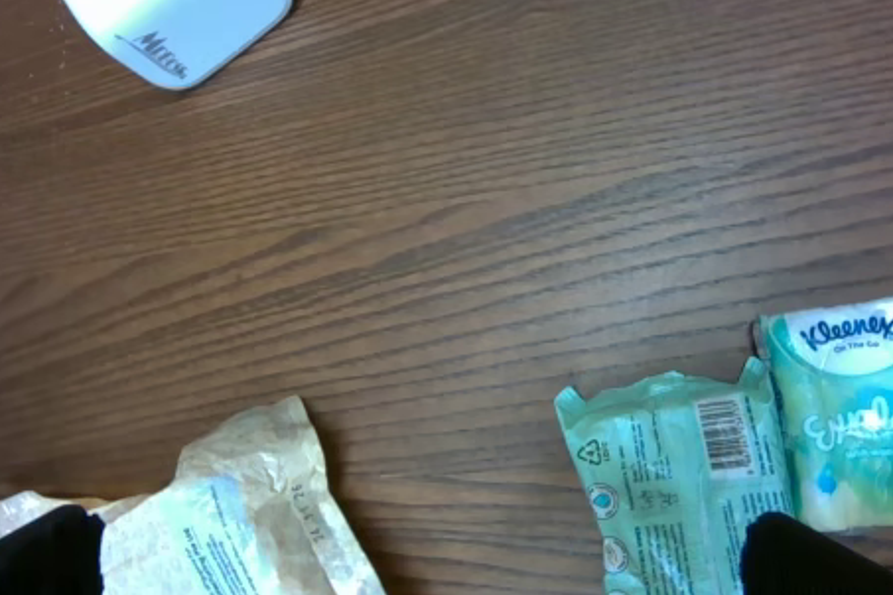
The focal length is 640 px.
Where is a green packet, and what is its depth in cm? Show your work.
Location: (673, 438)
Endpoints: (604, 536), (789, 506)
Span in the image = √((789 - 604)² + (536 - 506)²) = 187 px
Real span ≈ 6.4 cm
Distance = focal length · real span / span in the image = 640 · 6.4 / 187 = 21.9 cm
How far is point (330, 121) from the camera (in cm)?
31.3
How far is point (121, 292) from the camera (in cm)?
34.7
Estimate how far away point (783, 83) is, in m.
0.249
